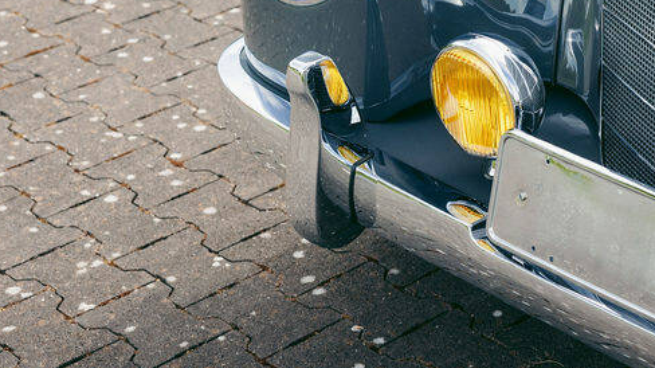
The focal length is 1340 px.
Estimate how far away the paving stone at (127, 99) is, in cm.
373.8
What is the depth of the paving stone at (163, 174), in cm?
342.0
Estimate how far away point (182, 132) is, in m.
3.602
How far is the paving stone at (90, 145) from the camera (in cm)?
356.2
